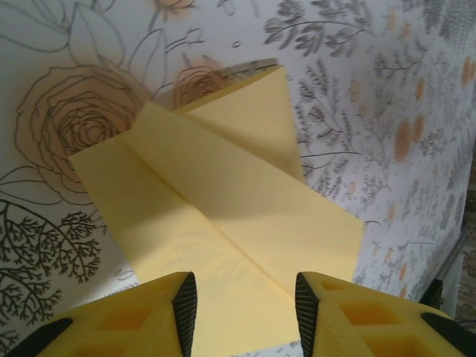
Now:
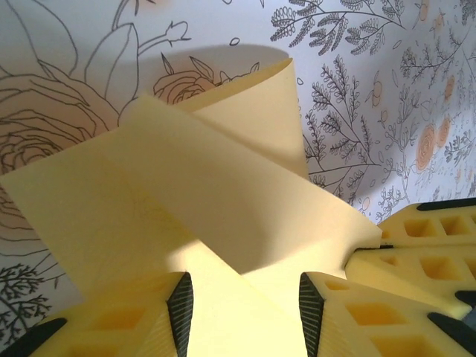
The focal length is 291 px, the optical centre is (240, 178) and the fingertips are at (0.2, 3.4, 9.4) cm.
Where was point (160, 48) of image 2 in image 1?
[182, 48]
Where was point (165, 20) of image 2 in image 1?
[185, 27]
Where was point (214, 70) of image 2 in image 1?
[221, 66]
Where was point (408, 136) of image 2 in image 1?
[385, 130]
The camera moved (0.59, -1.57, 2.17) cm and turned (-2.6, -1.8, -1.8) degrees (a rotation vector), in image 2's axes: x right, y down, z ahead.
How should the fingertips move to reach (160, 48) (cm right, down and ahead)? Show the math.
Same point in image 1: (182, 48)
Lens distortion: small
Without the rotation = (182, 48) rotated by (2.6, 1.8, 1.8) degrees = (195, 31)
Parallax in x = 195 - 160 = 35 px
Pixels from centre = 195 - 240 = -45 px
Depth = (focal length · move right - pixels from centre · move ahead) / parallax = (291 · 0.59 - (-45) · 2.17) / 35 = (171.69 - (-97.65)) / 35 = 269.34 / 35 = 7.7 cm
Right of the camera = (x - centre x) · depth / focal length = (160 - 240) · 7.7 / 291 = -2.1 cm
Down from the camera = (y - centre y) · depth / focal length = (48 - 178) · 7.7 / 291 = -3.4 cm
Offset = (right, down, depth) - fingertips = (-2.1, -3.4, 7.7) - (0.2, 3.4, 9.4) = (-2.3, -6.8, -1.7) cm
Would the fingertips close on that exact spot? no
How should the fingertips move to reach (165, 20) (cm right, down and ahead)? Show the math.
Same point in image 1: (185, 27)
Lens distortion: small
Without the rotation = (185, 27) rotated by (2.6, 1.8, 1.8) degrees = (198, 9)
Parallax in x = 198 - 165 = 33 px
Pixels from centre = 198 - 240 = -42 px
Depth = (focal length · move right - pixels from centre · move ahead) / parallax = (291 · 0.59 - (-42) · 2.17) / 33 = (171.69 - (-91.14)) / 33 = 262.83 / 33 = 8.0 cm
Right of the camera = (x - centre x) · depth / focal length = (165 - 240) · 8.0 / 291 = -2.1 cm
Down from the camera = (y - centre y) · depth / focal length = (20 - 178) · 8.0 / 291 = -4.3 cm
Offset = (right, down, depth) - fingertips = (-2.1, -4.3, 8.0) - (0.2, 3.4, 9.4) = (-2.3, -7.7, -1.4) cm
Would the fingertips close on that exact spot? no
